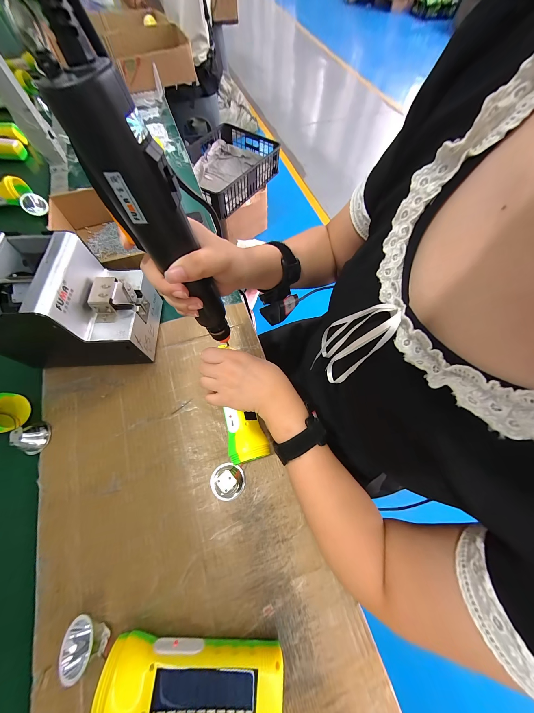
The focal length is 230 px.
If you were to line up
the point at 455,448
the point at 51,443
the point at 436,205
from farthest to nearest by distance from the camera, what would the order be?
the point at 51,443, the point at 436,205, the point at 455,448

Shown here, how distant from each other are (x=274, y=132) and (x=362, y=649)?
2942mm

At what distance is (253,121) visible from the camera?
1912 mm

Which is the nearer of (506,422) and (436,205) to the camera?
(506,422)

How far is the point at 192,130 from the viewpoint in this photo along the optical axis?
161.5 cm

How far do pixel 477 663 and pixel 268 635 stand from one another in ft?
0.63

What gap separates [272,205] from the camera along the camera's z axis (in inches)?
56.63

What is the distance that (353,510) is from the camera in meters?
0.24

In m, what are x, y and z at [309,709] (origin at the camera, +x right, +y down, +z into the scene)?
(0.042, 0.350, 0.228)

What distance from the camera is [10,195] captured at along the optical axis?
0.49 metres

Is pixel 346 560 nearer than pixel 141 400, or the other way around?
pixel 346 560

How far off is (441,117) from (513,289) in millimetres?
145

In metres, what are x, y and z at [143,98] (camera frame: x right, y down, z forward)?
(-0.369, -0.771, 0.686)

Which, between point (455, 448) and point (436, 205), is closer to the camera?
point (455, 448)

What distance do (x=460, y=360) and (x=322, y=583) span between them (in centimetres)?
29.2

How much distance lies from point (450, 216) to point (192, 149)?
154.4 cm

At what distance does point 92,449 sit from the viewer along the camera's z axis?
316 millimetres

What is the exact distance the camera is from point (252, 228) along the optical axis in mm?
1435

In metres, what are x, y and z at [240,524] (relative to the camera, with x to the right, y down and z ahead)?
(-0.033, 0.210, 0.287)

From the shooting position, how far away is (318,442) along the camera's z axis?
266 mm

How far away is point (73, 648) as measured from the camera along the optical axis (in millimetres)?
227

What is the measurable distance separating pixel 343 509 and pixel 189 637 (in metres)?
0.21

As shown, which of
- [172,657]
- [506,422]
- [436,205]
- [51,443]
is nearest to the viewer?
[506,422]
